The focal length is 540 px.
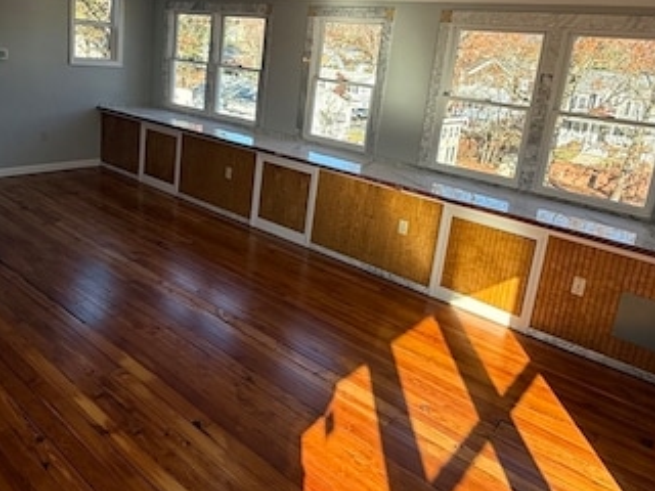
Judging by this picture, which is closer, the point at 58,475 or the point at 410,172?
the point at 58,475

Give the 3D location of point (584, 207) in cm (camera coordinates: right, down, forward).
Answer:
(193, -32, 416)

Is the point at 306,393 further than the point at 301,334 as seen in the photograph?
No

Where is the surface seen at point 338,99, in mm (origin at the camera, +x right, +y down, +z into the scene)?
(107, -1513, 5322)

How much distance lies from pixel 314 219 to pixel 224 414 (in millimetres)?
2436

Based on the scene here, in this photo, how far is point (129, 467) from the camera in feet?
7.87

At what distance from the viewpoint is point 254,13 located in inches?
224

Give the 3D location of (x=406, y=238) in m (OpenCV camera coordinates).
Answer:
(0.62, -0.09, 4.39)

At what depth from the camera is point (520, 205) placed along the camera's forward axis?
4069 millimetres

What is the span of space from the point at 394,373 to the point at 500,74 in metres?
2.55

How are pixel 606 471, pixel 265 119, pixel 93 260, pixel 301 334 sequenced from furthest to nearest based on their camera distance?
pixel 265 119 → pixel 93 260 → pixel 301 334 → pixel 606 471

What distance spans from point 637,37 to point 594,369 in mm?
2259

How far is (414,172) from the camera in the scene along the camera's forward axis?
15.7 ft

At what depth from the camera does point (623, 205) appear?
4.02 metres

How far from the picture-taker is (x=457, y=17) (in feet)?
14.2

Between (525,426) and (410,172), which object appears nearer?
(525,426)

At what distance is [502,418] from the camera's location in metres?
3.06

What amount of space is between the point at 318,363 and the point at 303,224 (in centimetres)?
194

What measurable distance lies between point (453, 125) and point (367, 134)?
0.86 metres

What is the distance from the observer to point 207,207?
5798mm

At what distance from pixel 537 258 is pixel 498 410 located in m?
1.15

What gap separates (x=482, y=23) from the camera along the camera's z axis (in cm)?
425

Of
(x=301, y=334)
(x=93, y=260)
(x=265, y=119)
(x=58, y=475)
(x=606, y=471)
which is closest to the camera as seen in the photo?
(x=58, y=475)
